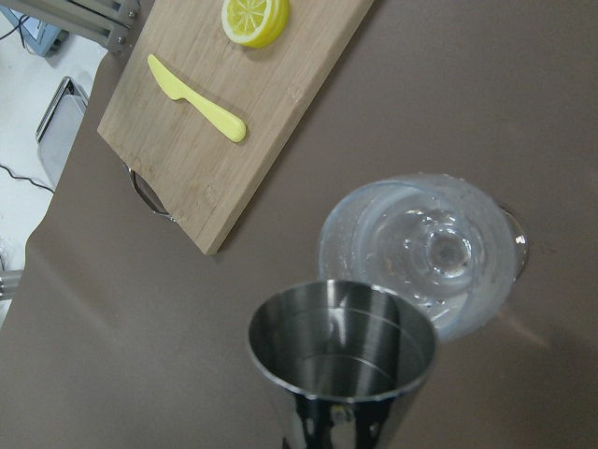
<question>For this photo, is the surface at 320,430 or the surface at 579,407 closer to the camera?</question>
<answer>surface at 320,430</answer>
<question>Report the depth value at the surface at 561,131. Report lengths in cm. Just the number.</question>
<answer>30.0</answer>
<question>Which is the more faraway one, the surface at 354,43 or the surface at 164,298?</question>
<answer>surface at 164,298</answer>
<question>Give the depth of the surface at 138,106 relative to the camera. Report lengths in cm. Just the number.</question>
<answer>50.4</answer>
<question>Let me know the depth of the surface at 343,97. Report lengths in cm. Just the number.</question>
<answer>38.6</answer>
